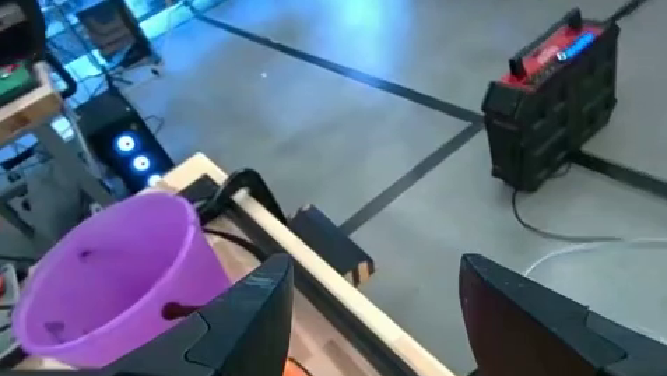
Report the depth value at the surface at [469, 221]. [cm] Approximately 157.5 centimeters.
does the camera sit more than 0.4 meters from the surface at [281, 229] Yes.
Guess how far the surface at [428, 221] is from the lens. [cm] Approximately 163.8 centimeters.
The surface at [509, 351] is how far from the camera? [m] Approximately 0.081 meters.
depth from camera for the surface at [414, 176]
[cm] Approximately 184.5 centimeters.
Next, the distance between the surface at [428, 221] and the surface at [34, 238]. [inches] Approximately 78.2 inches.
